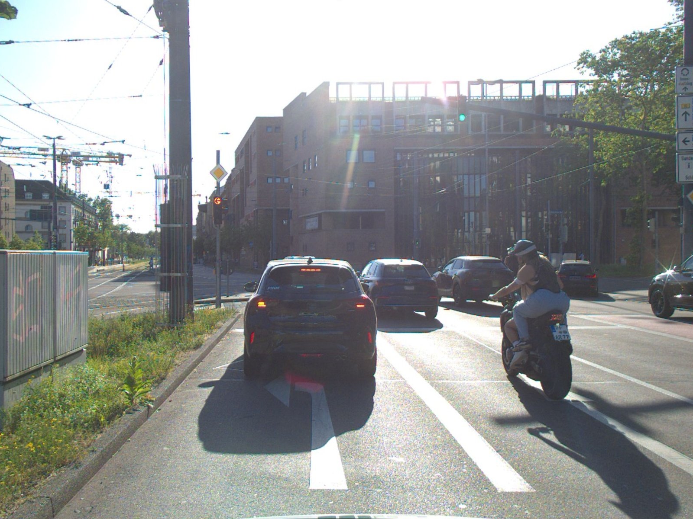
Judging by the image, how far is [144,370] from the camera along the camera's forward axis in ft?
27.0

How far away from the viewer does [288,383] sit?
8.41 m

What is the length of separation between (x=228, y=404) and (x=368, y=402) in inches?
58.0

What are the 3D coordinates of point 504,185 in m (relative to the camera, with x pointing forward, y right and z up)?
(75.16, 16.96, 7.60)

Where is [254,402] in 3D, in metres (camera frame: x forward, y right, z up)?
(7.37, -0.98, -1.44)

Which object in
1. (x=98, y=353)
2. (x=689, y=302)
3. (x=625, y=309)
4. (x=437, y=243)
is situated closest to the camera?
(x=98, y=353)

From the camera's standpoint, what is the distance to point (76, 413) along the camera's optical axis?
6046mm

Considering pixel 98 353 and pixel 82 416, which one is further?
pixel 98 353

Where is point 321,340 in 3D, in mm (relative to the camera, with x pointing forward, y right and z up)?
(8504, -306, -936)

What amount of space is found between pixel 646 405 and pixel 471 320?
386 inches

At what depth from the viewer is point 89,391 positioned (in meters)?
7.01

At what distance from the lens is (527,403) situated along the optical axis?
7482 mm

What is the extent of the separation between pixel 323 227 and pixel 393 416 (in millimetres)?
73033

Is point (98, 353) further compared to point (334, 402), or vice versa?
point (98, 353)

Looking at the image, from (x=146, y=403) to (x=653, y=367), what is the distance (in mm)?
7079

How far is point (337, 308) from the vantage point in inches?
337

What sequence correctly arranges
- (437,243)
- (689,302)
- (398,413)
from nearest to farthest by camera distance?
(398,413), (689,302), (437,243)

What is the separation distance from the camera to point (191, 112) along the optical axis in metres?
14.0

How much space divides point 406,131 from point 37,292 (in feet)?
241

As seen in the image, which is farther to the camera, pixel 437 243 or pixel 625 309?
pixel 437 243

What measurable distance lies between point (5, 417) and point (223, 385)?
2.81m

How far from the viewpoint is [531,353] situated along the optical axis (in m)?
7.79

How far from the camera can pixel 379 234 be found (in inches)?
3071
